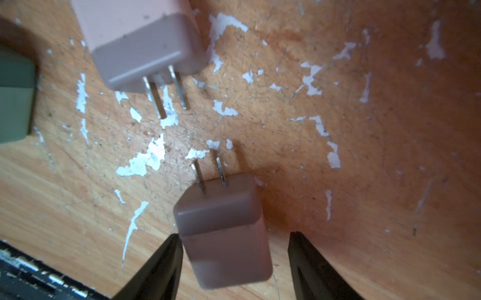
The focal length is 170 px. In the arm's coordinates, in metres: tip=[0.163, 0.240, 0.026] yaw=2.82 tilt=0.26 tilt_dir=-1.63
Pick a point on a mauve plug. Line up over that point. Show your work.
Mauve plug: at (223, 233)
Spot straight below the gripper: (236, 242)
Error right in the picture ≈ -0.004 m
Error up in the picture ≈ 0.016 m
Picture right, in the arm's axes = (cos(yaw), sin(yaw)) = (cos(2.82), sin(2.82)) = (-0.949, 0.316)
Picture up, in the arm's axes = (-sin(yaw), cos(yaw)) = (-0.316, -0.949)
Move = error right × picture right + error up × picture up = -0.004 × (-0.949, 0.316) + 0.016 × (-0.316, -0.949) = (-0.001, -0.016) m
Goal = tip + move = (0.163, 0.240) + (-0.001, -0.016) = (0.162, 0.224) m
Length of the move = √((-0.001)² + (-0.016)²) = 0.016 m
Lined up before the move (within 0.02 m)? 0.016 < 0.02, so yes
